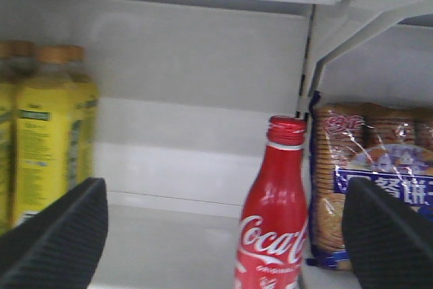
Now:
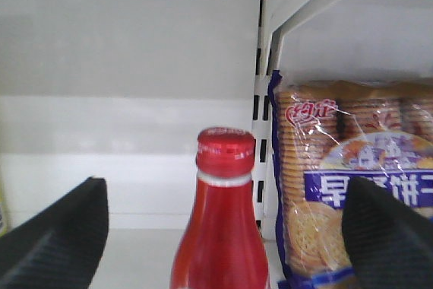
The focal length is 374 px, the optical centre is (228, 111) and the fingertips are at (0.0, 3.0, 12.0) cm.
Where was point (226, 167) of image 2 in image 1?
[286, 137]
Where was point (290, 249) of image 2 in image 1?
[318, 232]
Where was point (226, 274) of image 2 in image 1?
[281, 208]
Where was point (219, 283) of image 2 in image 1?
[276, 212]
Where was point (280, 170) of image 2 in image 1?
[315, 169]
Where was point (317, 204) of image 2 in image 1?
[342, 196]
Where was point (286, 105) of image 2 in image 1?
[322, 118]
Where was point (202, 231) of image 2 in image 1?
[267, 178]
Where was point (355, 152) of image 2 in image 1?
[375, 158]
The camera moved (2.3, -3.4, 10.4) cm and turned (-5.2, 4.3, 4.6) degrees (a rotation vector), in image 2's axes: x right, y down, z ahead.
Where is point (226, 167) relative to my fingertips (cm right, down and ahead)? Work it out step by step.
In image 1: (286, 137)
Lens distortion: small
With the camera's turn undone = (286, 137) rotated by (5.2, -4.3, -4.6) degrees = (258, 99)
Disparity in y = 99 - 167 = -68 px
Pixels from centre = 99 - 111 = -12 px
Depth = (focal length * move down - pixels from centre * move ahead) / disparity = (374 * (-3.4) - (-12) * 10.4) / (-68) = (-1271.6 - (-124.8)) / (-68) = -1146.8 / (-68) = 16.9 cm
Right of the camera = (x - centre x) * depth / focal length = (226 - 228) * 16.9 / 374 = -0.1 cm
Down from the camera = (y - centre y) * depth / focal length = (167 - 111) * 16.9 / 374 = 2.5 cm
Offset = (right, down, depth) - fingertips = (-0.1, 2.5, 16.9) - (0.0, 3.0, 12.0) = (-0.1, -0.5, 4.9) cm
Between the fingers? no
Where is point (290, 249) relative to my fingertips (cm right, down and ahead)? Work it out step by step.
In image 1: (318, 232)
Lens distortion: small
With the camera's turn undone = (318, 232) rotated by (5.2, -4.3, -4.6) degrees = (295, 188)
Disparity in y = 188 - 249 = -61 px
Pixels from centre = 188 - 111 = 77 px
Depth = (focal length * move down - pixels from centre * move ahead) / disparity = (374 * (-3.4) - 77 * 10.4) / (-61) = (-1271.6 - 800.8) / (-61) = -2072.4 / (-61) = 34.0 cm
Right of the camera = (x - centre x) * depth / focal length = (290 - 228) * 34.0 / 374 = 5.6 cm
Down from the camera = (y - centre y) * depth / focal length = (249 - 111) * 34.0 / 374 = 12.5 cm
Offset = (right, down, depth) - fingertips = (5.6, 12.5, 34.0) - (0.0, 3.0, 12.0) = (5.6, 9.5, 22.0) cm
Between the fingers? no
